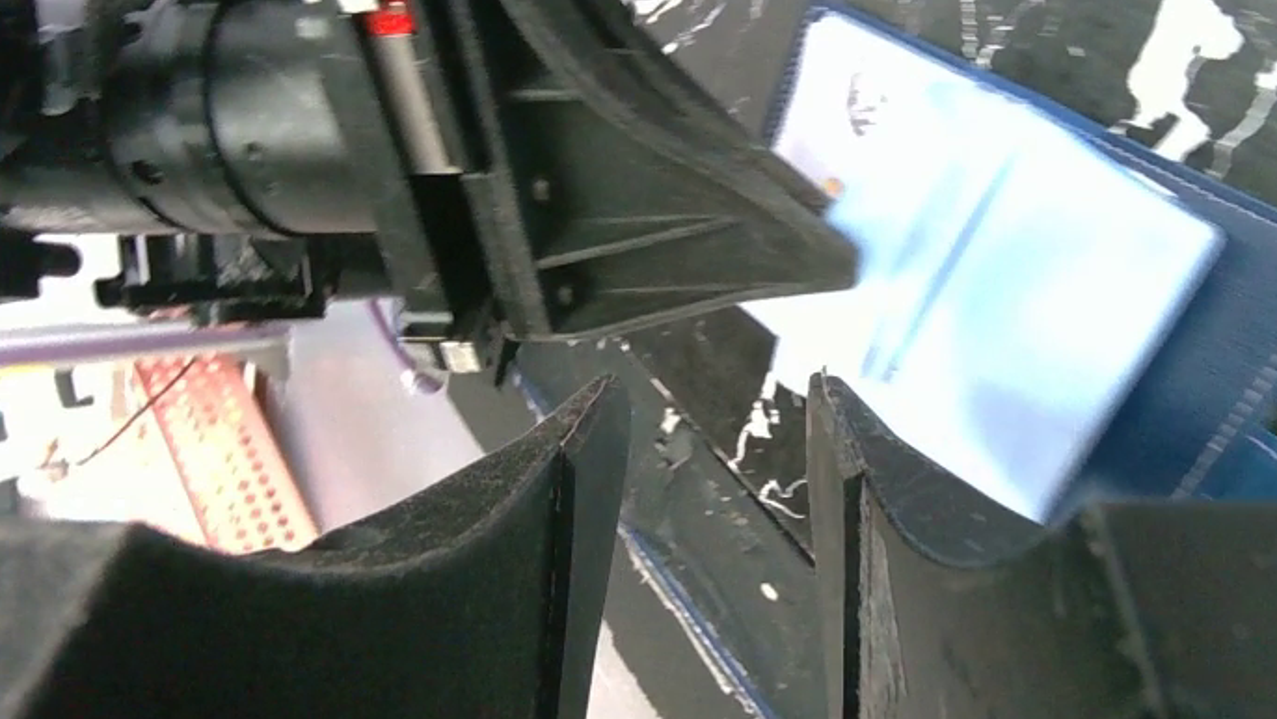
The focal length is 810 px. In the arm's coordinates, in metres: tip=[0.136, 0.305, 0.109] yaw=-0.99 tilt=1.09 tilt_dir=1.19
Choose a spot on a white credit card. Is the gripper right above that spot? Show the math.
White credit card: at (1035, 257)
Spot straight below the gripper: (940, 353)
Offset right in the picture ≈ 0.026 m
Offset up in the picture ≈ 0.023 m
Picture right, in the arm's axes = (cos(yaw), sin(yaw)) = (cos(-0.99), sin(-0.99)) = (0.549, -0.836)
Picture up, in the arm's axes = (-sin(yaw), cos(yaw)) = (0.836, 0.549)
Move = offset right · picture right + offset up · picture up = 0.026 · (0.549, -0.836) + 0.023 · (0.836, 0.549) = (0.034, -0.009) m
New position = tip + move = (0.136, 0.305) + (0.034, -0.009) = (0.170, 0.296) m
Distance to move = √(0.034² + (-0.009)²) = 0.035 m
Lined up (within 0.02 m)? 0.035 ≥ 0.02, so no
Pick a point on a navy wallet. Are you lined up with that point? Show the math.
Navy wallet: at (1190, 446)
Spot straight below the gripper: (940, 353)
Offset right in the picture ≈ 0.053 m
Offset up in the picture ≈ -0.017 m
Picture right, in the arm's axes = (cos(yaw), sin(yaw)) = (cos(-0.99), sin(-0.99)) = (0.549, -0.836)
Picture up, in the arm's axes = (-sin(yaw), cos(yaw)) = (0.836, 0.549)
Move = offset right · picture right + offset up · picture up = 0.053 · (0.549, -0.836) + (-0.017) · (0.836, 0.549) = (0.015, -0.054) m
New position = tip + move = (0.136, 0.305) + (0.015, -0.054) = (0.151, 0.251) m
Distance to move = √(0.015² + (-0.054)²) = 0.056 m
Lined up (within 0.02 m)? 0.056 ≥ 0.02, so no
